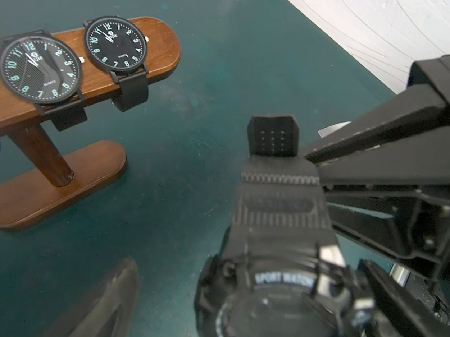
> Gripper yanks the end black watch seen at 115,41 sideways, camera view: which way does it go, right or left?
Right.
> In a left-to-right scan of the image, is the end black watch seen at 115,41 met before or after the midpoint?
Before.
